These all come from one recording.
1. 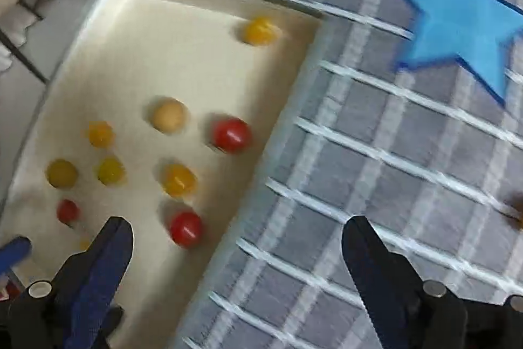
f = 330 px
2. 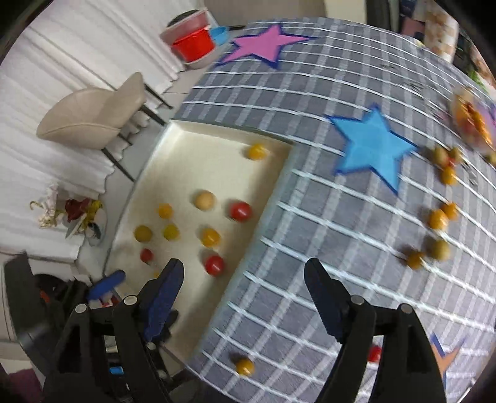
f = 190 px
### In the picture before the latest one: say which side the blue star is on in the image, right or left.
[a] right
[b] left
[a]

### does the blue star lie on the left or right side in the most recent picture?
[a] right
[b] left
[a]

